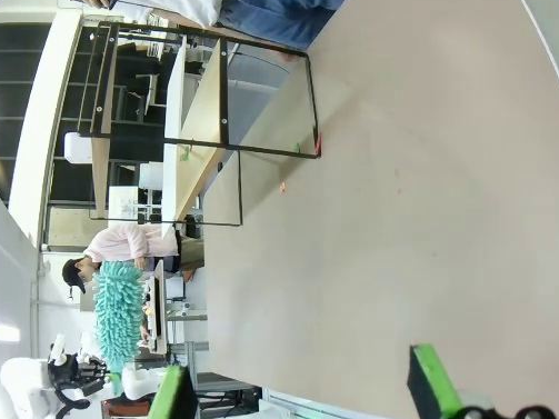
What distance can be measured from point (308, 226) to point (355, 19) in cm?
33.2

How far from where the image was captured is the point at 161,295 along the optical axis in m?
2.366

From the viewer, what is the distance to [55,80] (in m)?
5.257

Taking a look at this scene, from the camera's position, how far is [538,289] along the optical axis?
0.882 ft

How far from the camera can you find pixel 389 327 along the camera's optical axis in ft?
1.448

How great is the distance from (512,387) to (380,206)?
0.263 metres

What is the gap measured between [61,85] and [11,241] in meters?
2.596

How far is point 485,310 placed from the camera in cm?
31.8

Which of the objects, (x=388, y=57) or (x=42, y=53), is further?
(x=42, y=53)

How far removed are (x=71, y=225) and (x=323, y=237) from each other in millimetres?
6001

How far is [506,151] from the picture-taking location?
0.308 meters

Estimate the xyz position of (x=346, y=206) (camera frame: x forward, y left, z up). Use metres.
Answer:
(0.548, -0.092, 0.005)

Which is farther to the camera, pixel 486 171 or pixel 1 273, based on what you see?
pixel 1 273

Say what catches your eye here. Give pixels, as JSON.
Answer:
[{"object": "shelf", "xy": [193, 110]}]

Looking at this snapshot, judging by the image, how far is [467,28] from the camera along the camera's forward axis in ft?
1.135

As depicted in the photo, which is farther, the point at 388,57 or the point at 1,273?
the point at 1,273

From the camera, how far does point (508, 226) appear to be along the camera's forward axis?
0.993 feet

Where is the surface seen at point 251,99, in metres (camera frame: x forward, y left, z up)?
(1.984, 0.142, 0.559)
